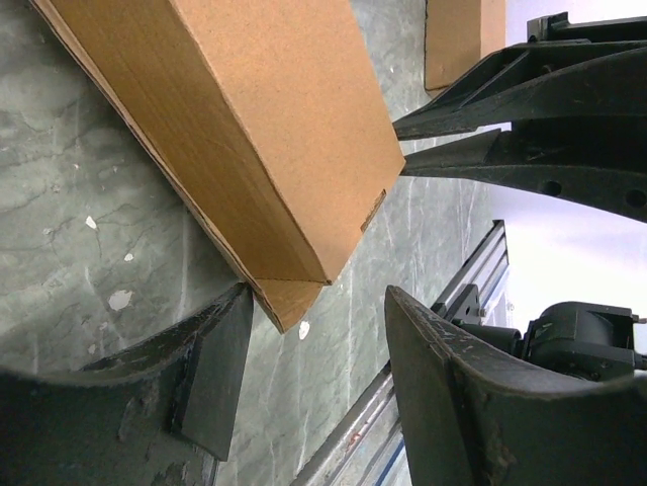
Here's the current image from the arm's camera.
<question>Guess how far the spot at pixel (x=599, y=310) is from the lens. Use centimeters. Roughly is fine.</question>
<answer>32 cm.</answer>
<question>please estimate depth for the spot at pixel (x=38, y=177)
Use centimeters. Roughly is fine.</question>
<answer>12 cm.</answer>
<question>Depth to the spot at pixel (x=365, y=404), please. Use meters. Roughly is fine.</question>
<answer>0.28 m.</answer>
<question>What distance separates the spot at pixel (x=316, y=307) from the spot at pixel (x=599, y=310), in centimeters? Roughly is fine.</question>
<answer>25 cm.</answer>
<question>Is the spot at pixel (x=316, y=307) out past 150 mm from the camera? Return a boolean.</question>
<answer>True</answer>
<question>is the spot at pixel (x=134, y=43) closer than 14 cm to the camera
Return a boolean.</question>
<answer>True</answer>
